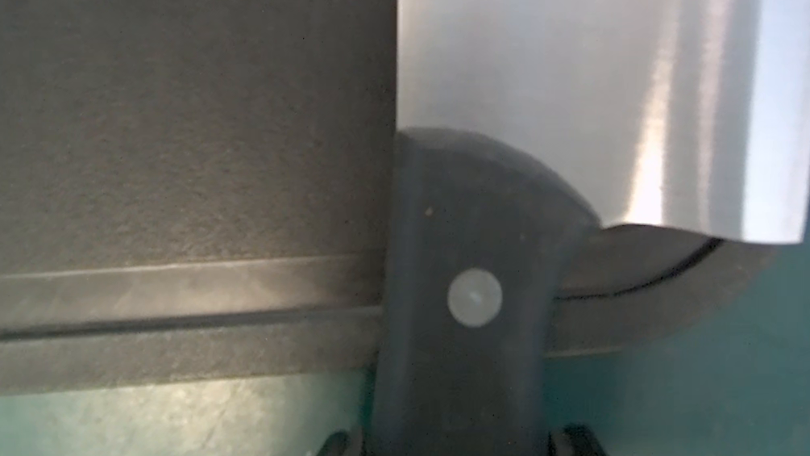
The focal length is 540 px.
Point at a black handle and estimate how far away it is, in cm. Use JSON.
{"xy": [492, 224], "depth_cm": 8.5}
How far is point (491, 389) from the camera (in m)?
0.083
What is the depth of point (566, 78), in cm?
9.2
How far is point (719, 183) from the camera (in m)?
0.097
